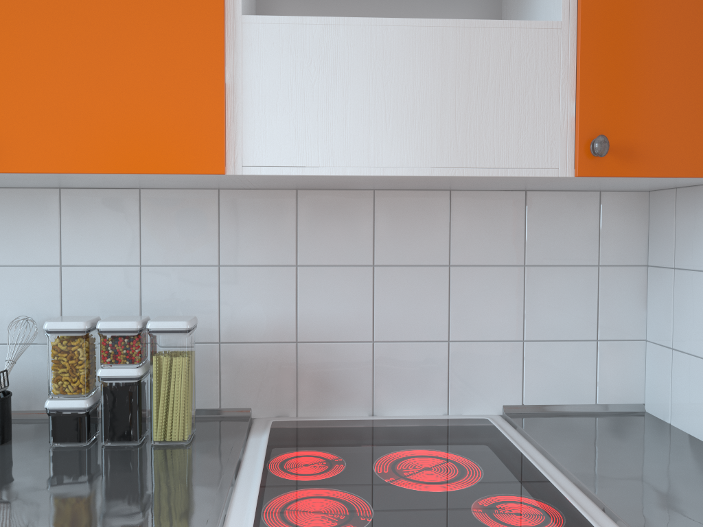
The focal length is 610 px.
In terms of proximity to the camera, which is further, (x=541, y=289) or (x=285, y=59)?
(x=541, y=289)

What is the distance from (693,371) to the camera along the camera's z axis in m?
1.33

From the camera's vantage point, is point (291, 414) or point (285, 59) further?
point (291, 414)

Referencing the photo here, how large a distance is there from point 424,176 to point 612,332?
73 cm

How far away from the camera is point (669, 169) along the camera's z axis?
44.9 inches

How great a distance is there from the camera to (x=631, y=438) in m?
1.32

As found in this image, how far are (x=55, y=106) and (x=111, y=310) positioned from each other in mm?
546

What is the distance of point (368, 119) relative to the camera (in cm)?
112

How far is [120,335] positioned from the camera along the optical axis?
125cm

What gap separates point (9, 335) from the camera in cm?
137

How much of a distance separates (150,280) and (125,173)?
0.42 meters

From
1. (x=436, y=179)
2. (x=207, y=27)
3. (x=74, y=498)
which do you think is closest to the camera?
(x=74, y=498)

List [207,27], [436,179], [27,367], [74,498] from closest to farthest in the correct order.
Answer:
[74,498]
[207,27]
[436,179]
[27,367]

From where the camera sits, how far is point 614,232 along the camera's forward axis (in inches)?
59.3

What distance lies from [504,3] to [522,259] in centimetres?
62

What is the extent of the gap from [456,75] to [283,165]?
359 millimetres

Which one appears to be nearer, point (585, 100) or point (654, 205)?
point (585, 100)

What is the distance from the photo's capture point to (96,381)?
1.31m

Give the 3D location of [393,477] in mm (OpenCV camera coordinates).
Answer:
(109, 402, 1104)

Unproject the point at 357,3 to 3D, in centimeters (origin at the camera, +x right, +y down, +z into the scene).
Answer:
(6, -61, 146)

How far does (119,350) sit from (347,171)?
60cm

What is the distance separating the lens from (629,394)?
1523 mm

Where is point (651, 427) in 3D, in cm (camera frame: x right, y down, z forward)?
(73, 39, 139)
